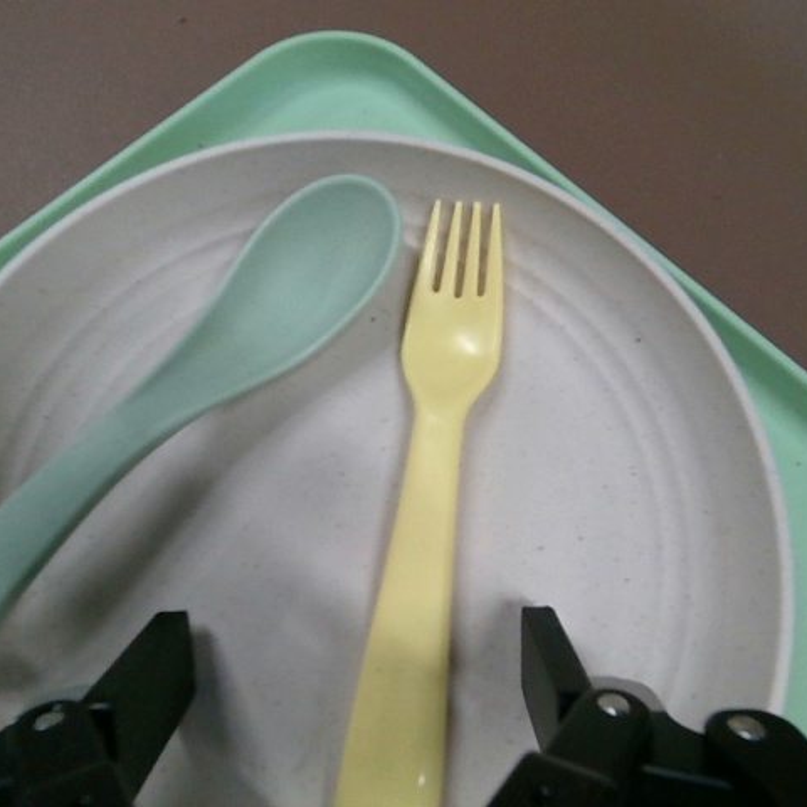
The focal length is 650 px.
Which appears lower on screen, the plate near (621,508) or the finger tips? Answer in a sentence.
In the shot, the finger tips appear lower than the plate near (621,508).
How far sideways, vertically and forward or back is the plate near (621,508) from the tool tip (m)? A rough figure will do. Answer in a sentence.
The end effector reaches the plate with its fingertips after moving 0.06 meters right, 0.03 meters up and 0.00 meters back.
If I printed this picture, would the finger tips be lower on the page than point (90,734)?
No.
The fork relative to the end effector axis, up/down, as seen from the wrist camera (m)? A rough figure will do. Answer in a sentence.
In the eye-in-hand camera, the up/down gap between the gripper's aim and the fork is 0.01 meters down.
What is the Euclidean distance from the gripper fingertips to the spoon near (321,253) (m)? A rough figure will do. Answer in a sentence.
From the end effector fingertips to the spoon it is 0.10 meters.
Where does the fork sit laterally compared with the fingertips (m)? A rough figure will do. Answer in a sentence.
In the left-right direction, the fork is displaced from the claw by 0.01 meters right.
